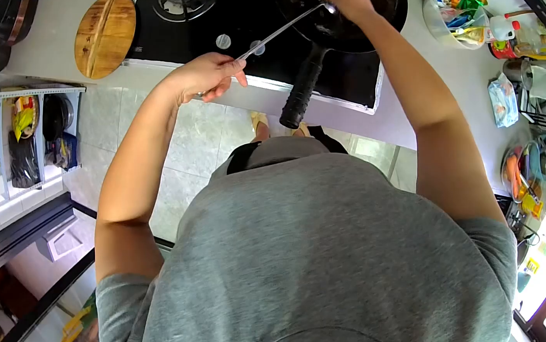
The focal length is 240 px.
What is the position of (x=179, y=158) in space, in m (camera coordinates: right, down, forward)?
(-0.597, -0.069, 1.444)

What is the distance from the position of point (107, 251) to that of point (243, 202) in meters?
0.196

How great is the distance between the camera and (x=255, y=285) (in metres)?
0.175

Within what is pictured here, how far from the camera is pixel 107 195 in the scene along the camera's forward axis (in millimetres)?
270

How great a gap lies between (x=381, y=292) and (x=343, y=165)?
13.9 cm

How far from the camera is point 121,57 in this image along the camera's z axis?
1.809 ft

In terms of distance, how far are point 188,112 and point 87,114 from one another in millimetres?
911

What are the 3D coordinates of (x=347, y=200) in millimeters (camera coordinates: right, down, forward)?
(69, 28, 213)

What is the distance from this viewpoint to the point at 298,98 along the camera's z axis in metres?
0.405

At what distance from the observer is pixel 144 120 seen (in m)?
0.271

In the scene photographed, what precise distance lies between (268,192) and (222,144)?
1259mm

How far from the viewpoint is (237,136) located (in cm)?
143.1

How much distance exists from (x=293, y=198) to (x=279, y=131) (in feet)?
4.106

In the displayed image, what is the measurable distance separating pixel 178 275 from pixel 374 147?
4.664 ft

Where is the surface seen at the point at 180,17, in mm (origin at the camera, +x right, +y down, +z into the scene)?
(-255, -415, 516)

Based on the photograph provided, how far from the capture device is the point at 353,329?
13.7 cm

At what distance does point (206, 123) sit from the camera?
1405mm

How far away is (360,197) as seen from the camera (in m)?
0.212
